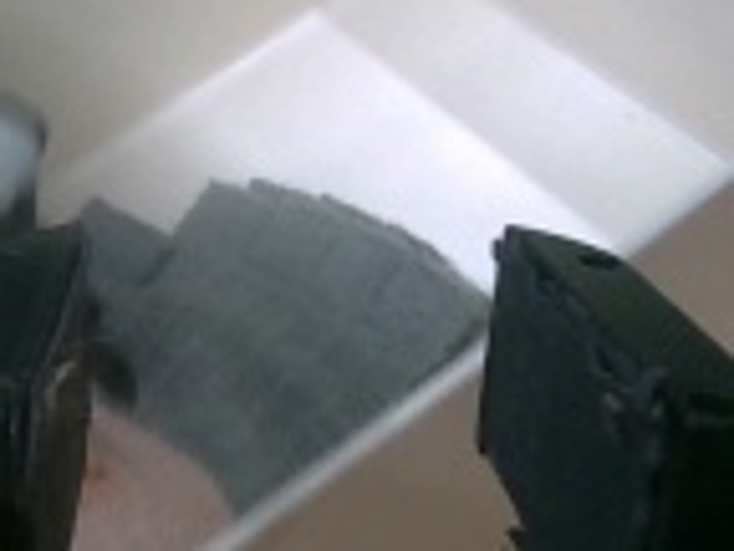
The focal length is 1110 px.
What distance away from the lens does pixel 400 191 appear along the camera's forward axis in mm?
357

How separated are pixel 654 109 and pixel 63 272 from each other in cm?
29.5

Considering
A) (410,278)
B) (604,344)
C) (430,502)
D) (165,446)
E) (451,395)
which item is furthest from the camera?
(410,278)

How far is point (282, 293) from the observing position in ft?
1.02

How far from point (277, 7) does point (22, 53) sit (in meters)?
0.10

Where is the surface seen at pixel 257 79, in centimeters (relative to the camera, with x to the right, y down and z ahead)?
(-3.9, -6.9, 38.8)

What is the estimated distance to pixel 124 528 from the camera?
9.73 inches

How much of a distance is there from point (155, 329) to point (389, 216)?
86 millimetres

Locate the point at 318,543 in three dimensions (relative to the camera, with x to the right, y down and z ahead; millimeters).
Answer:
(-8, 40, 167)

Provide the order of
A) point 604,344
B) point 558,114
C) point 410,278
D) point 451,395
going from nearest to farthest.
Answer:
point 604,344, point 451,395, point 410,278, point 558,114

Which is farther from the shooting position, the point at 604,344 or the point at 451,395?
the point at 451,395

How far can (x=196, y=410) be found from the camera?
0.29 m

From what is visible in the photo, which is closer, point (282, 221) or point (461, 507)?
point (461, 507)

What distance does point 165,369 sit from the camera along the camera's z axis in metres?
0.30

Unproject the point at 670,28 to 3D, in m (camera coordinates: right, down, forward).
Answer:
(0.085, -0.071, 0.338)

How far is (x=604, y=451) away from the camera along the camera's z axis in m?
0.09

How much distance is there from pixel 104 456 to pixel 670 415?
20.0cm

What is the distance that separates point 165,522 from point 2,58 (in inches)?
6.29

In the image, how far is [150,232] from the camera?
1.121 feet

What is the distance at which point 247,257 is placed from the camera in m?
0.32

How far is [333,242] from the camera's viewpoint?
0.32 metres
